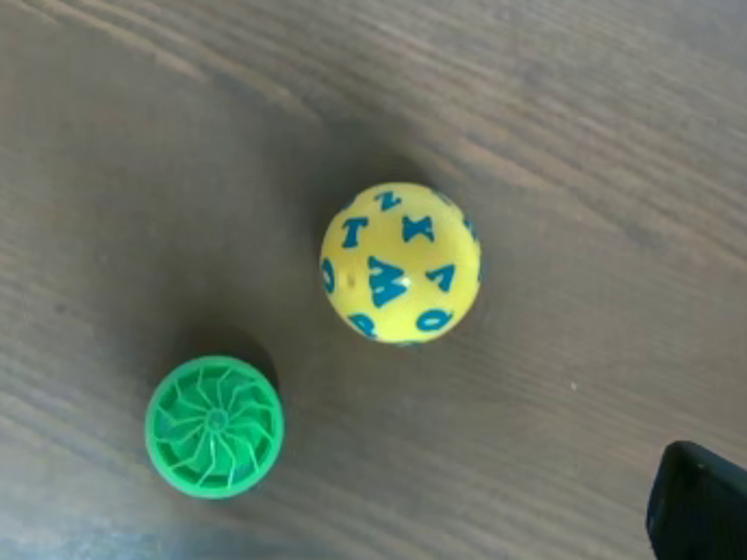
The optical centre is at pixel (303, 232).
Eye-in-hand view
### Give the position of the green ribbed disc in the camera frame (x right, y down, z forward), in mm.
(-33, 69, 261)

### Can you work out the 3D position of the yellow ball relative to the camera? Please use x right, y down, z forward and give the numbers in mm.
(35, 7, 258)

